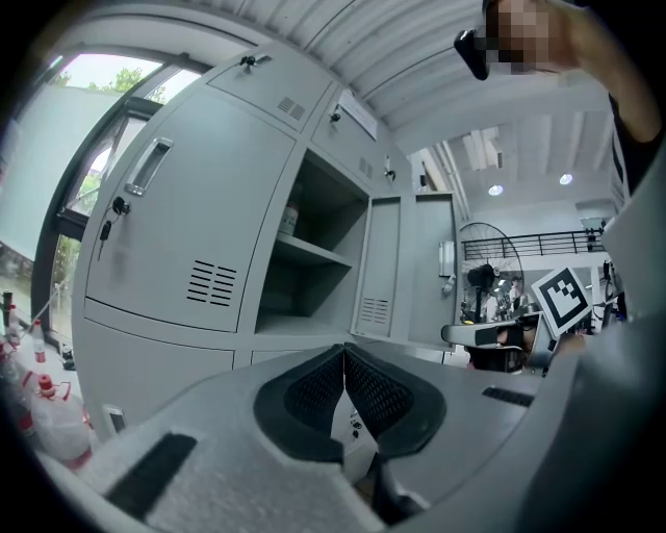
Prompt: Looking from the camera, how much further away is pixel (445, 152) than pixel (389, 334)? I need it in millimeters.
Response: Subtracting the depth of pixel (389, 334) from that of pixel (445, 152) gives 2814 millimetres.

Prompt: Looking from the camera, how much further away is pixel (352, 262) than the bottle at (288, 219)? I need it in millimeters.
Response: Subtracting the depth of the bottle at (288, 219) from that of pixel (352, 262) gives 73 millimetres.

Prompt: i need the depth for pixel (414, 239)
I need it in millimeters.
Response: Relative to the camera, pixel (414, 239) sits at a depth of 386 millimetres.

